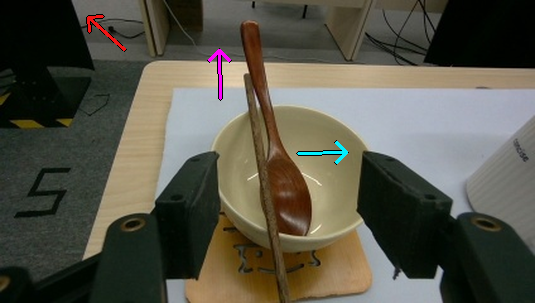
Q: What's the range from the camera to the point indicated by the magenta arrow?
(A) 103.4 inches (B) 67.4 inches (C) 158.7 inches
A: B
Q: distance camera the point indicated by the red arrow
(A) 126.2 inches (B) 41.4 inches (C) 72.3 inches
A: C
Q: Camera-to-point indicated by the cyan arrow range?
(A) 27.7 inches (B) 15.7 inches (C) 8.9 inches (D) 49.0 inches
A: C
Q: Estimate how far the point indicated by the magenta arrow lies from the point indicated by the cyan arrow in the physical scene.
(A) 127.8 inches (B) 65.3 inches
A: B
